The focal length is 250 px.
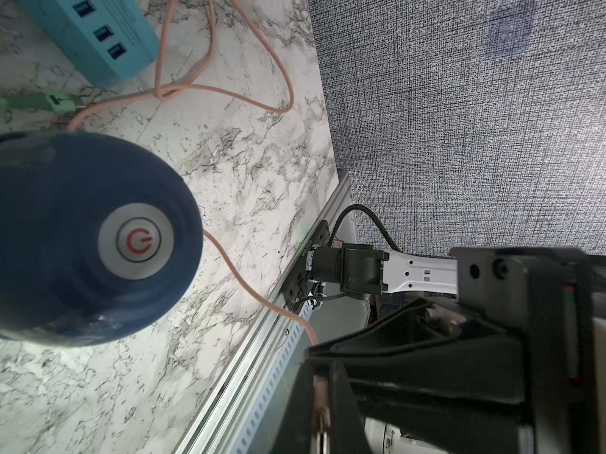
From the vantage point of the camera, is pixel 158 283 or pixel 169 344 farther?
pixel 169 344

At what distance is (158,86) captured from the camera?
0.224 m

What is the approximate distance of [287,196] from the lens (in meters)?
0.428

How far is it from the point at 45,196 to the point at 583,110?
74.2 cm

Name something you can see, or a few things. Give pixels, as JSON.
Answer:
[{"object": "pink cable", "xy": [167, 92]}]

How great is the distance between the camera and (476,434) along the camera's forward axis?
71mm

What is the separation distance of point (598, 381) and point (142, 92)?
295mm

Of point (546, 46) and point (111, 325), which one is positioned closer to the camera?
point (111, 325)

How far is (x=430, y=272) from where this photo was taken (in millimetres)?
370

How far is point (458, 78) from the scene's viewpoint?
1.659 feet

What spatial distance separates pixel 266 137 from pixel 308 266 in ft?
0.733

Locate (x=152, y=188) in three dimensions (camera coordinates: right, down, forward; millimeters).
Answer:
(-60, -14, 105)

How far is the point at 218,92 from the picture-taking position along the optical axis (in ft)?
0.929

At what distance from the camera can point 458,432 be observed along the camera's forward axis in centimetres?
7.3

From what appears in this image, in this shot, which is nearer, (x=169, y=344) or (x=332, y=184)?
(x=169, y=344)

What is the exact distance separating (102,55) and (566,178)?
77.2 cm

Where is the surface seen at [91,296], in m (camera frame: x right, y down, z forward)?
(-0.072, 0.022, 0.090)

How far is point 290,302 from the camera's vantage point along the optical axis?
432 millimetres
